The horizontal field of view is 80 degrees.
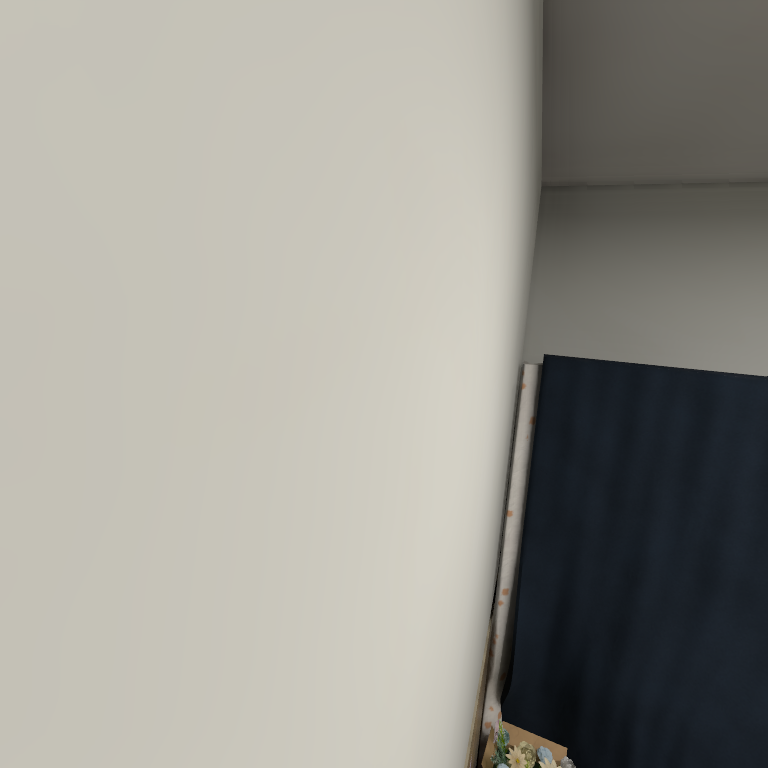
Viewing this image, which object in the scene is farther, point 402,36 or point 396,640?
point 396,640

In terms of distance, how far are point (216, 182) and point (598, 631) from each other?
201.4cm

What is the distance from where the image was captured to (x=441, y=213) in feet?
0.878

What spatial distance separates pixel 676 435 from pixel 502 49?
4.878 ft

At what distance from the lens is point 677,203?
1843mm

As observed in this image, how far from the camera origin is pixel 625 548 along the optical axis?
1630mm

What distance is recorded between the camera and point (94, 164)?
2.53 inches

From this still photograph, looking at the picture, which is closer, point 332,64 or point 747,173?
point 332,64

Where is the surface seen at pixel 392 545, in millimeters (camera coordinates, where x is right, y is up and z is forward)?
(5, -87, 246)

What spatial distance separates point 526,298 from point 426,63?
1.678m

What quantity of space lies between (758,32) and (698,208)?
3.476 feet

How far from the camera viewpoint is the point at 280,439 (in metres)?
0.121

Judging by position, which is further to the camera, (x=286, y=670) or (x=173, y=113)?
(x=286, y=670)

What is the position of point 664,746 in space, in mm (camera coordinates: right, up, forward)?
(909, -1175, 1481)

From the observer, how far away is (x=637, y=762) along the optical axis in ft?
4.988

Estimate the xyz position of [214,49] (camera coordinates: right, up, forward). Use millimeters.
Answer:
(-31, 61, 84)

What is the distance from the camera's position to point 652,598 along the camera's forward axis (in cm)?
157.4

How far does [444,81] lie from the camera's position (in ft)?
0.789

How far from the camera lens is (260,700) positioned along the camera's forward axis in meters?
0.127

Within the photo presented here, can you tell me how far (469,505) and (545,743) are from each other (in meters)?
1.710

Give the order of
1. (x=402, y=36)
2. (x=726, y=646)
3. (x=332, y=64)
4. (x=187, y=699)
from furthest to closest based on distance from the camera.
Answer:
(x=726, y=646), (x=402, y=36), (x=332, y=64), (x=187, y=699)

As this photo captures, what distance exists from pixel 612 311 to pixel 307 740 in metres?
2.113

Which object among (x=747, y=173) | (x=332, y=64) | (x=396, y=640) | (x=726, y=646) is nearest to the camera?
(x=332, y=64)
